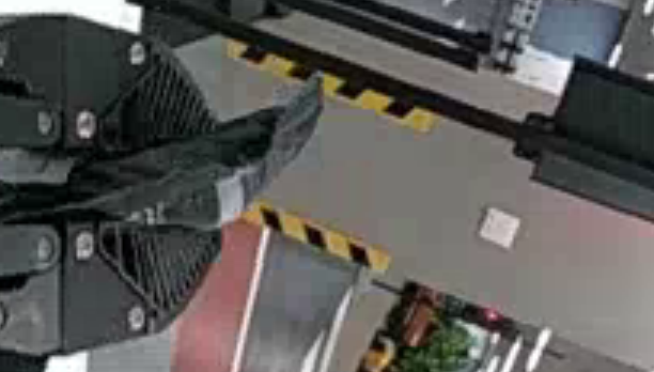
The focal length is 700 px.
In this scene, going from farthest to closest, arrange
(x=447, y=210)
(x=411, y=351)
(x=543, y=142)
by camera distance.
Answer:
(x=411, y=351) → (x=447, y=210) → (x=543, y=142)

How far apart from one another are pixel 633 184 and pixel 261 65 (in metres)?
1.366

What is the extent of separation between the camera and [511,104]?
95.77 inches

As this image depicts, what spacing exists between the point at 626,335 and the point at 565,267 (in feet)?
1.116

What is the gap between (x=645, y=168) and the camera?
4.890 ft

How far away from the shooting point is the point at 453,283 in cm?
253.9

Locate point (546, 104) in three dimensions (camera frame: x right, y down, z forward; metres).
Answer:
(0.821, -0.307, 2.505)

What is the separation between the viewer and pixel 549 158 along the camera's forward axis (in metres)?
1.582

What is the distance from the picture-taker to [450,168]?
2.392m

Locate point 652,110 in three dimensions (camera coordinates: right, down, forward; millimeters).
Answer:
(765, -179, 1537)

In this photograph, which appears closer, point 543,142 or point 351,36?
point 543,142

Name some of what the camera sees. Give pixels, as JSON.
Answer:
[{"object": "package", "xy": [270, 152]}]

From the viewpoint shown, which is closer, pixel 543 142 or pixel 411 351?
pixel 543 142

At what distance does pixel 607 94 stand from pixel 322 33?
1.281 meters

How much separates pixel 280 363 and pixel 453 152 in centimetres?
338.9

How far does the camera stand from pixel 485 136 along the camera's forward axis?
2311 mm

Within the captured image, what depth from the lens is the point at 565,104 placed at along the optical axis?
1.585 metres

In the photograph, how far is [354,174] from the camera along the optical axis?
2523 millimetres
